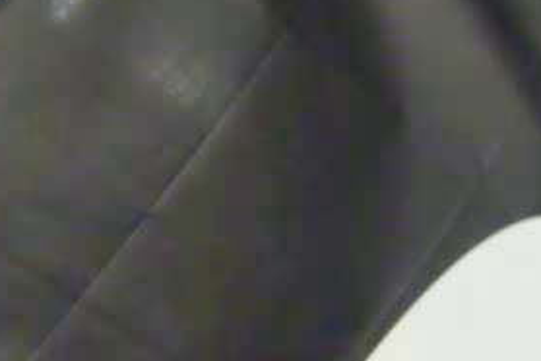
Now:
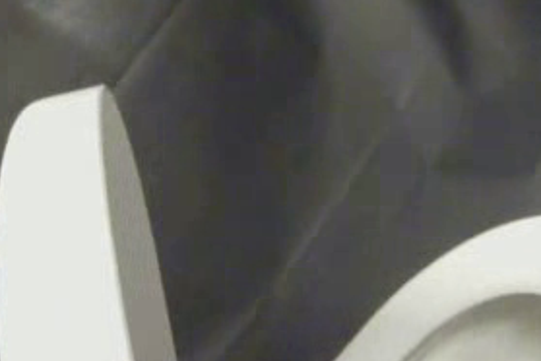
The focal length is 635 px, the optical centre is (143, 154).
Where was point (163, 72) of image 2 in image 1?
[243, 139]
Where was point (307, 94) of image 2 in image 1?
[392, 154]
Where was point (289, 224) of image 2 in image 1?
[374, 286]
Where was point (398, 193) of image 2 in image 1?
hidden
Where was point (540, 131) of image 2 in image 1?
out of view
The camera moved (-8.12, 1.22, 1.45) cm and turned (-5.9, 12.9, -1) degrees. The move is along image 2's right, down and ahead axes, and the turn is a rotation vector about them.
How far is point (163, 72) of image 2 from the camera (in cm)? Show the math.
In image 1: (243, 139)
Lens distortion: too large to triangulate
Estimated depth ≈ 82.8 cm
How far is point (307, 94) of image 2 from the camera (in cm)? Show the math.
In image 1: (392, 154)
Lens distortion: too large to triangulate
Estimated depth ≈ 88.2 cm
